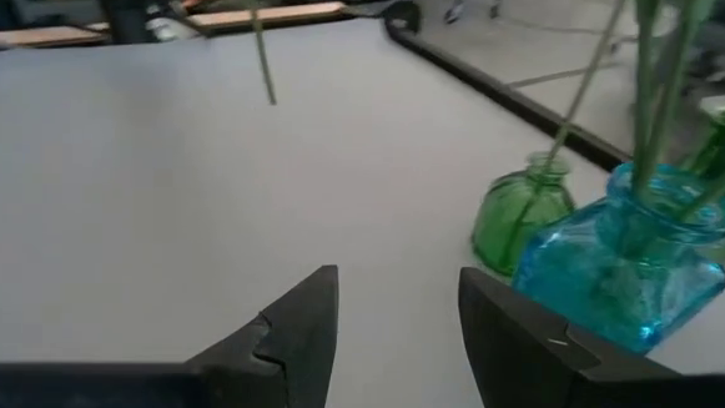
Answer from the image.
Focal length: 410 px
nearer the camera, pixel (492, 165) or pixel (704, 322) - pixel (704, 322)
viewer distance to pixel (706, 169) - 22 cm
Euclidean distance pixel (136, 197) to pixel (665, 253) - 34 cm
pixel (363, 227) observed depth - 31 cm
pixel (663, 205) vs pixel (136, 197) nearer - pixel (663, 205)
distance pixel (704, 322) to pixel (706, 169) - 12 cm
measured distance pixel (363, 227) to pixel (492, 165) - 16 cm
